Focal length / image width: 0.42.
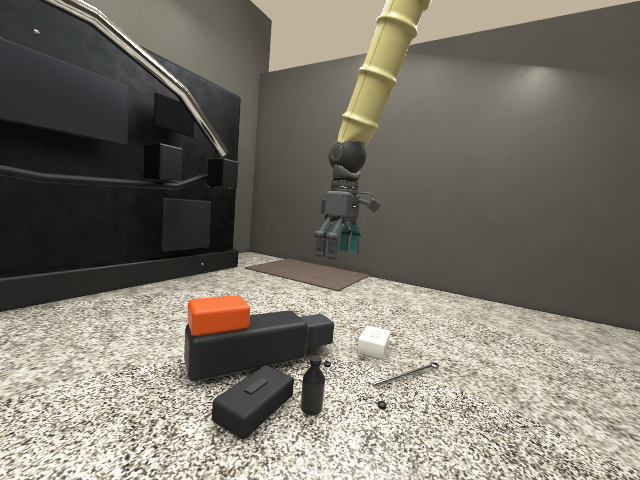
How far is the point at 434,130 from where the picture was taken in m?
1.862

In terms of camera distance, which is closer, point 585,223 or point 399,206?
point 585,223

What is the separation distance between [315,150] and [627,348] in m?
2.091

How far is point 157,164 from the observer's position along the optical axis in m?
1.148

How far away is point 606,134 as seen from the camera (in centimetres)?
146.4

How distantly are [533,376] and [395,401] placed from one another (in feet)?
1.739

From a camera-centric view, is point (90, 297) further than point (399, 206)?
No

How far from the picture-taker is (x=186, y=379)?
0.766 metres

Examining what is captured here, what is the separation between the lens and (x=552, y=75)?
1.555 metres

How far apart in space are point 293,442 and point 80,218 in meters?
1.303

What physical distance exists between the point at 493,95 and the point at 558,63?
313 mm

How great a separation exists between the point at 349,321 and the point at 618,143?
5.309 feet

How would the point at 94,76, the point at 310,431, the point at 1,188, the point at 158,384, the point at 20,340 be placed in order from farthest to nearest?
1. the point at 94,76
2. the point at 1,188
3. the point at 20,340
4. the point at 158,384
5. the point at 310,431

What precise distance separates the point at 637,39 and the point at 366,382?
2.046 m

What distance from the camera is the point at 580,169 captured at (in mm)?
1521

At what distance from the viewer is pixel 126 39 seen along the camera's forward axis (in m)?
1.020

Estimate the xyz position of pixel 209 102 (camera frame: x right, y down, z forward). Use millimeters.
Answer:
(-668, -832, 1740)

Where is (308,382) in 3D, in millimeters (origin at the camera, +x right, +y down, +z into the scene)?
(-27, 330, 666)

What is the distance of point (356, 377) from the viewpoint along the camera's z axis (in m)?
0.843

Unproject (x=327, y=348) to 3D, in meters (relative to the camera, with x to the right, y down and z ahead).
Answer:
(0.026, 0.377, 1.001)

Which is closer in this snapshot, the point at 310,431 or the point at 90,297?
the point at 310,431

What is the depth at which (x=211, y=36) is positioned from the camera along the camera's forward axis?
2.080m

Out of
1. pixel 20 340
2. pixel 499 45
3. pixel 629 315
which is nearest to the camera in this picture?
pixel 20 340
